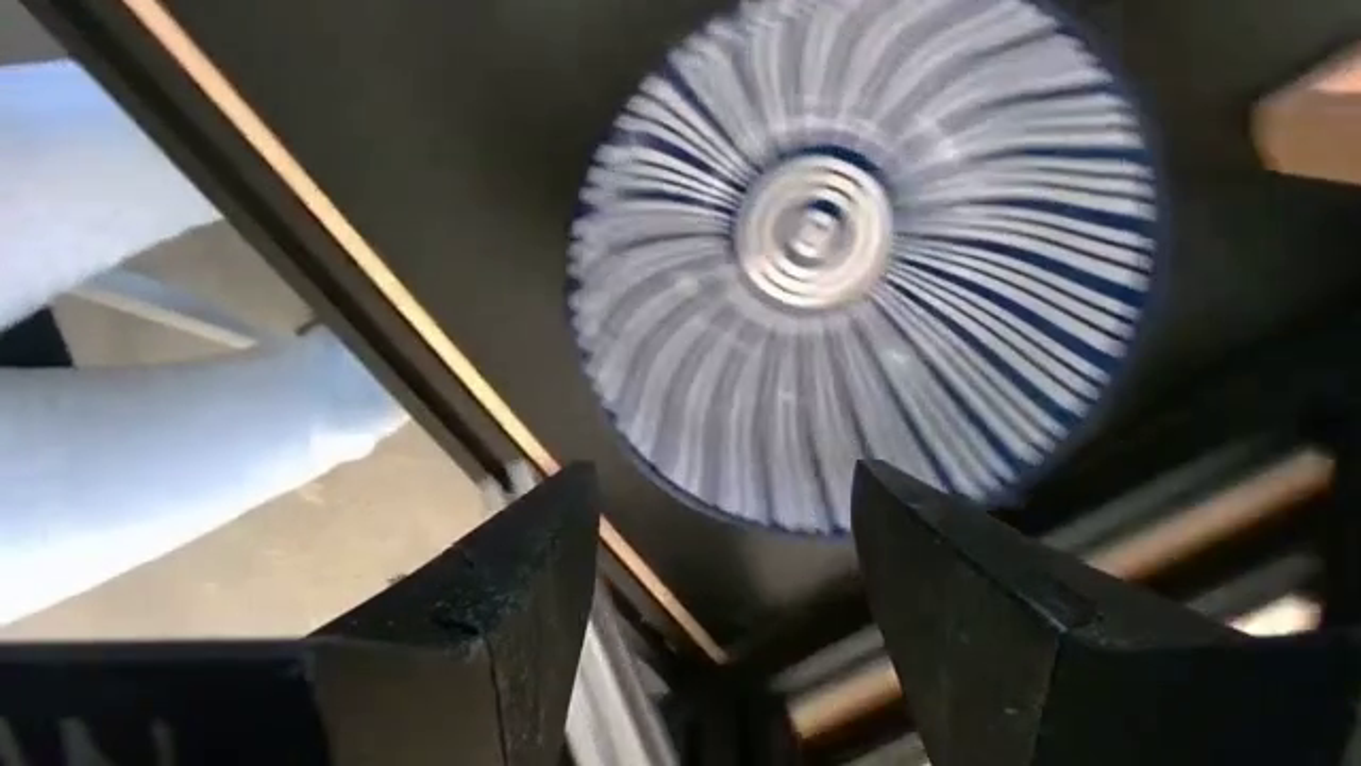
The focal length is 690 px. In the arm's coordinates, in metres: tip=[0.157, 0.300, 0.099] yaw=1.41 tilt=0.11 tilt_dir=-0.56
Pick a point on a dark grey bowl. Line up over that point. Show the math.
Dark grey bowl: pixel (864, 254)
Going straight down, the gripper lands at: (734, 303)
Offset right in the picture ≈ 0.034 m
Offset up in the picture ≈ 0.014 m
Picture right, in the arm's axes = (cos(yaw), sin(yaw)) = (cos(1.41), sin(1.41)) = (0.160, 0.987)
Picture up, in the arm's axes = (-sin(yaw), cos(yaw)) = (-0.987, 0.160)
Move = offset right × picture right + offset up × picture up = 0.034 × (0.160, 0.987) + 0.014 × (-0.987, 0.160) = (-0.008, 0.036) m
Goal = tip + move = (0.157, 0.300) + (-0.008, 0.036) = (0.149, 0.336) m
Distance to move = √((-0.008)² + 0.036²) = 0.037 m
Lined up before the move (within 0.02 m)? 0.037 ≥ 0.02, so no
